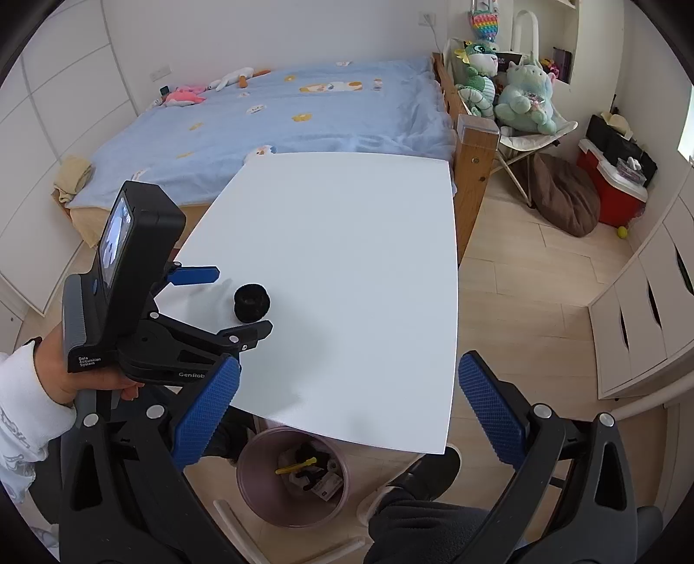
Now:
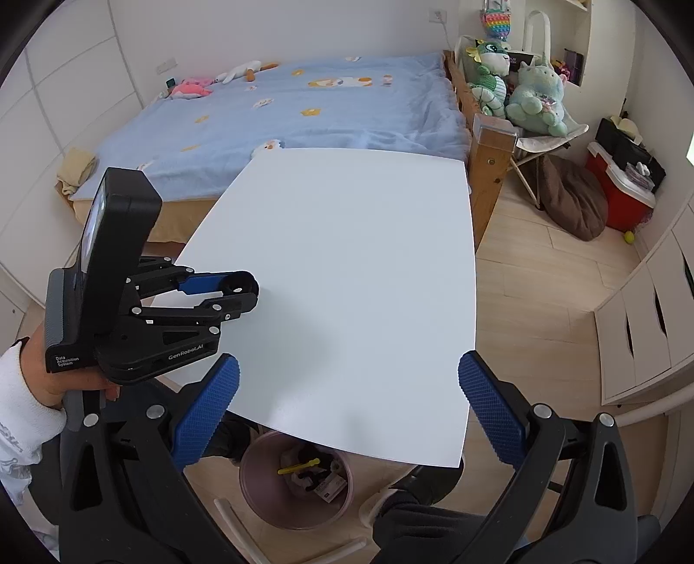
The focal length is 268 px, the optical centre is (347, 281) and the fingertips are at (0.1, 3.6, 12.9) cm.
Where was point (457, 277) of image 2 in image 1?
[439, 274]
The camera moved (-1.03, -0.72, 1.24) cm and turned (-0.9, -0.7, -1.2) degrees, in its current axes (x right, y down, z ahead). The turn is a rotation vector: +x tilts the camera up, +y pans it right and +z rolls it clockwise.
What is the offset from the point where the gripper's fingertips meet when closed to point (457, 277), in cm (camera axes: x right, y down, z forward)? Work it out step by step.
In image 1: (439, 274)
Lens distortion: too large to triangulate
Estimated depth ≈ 24.0 cm
Right of the camera ≈ 10.6 cm
Down from the camera ≈ -0.4 cm
Offset = (right, down, depth) − fingertips = (10.6, -0.4, 24.0) − (0.1, 3.6, 12.9) = (10.5, -4.0, 11.1) cm
Between the fingers? no
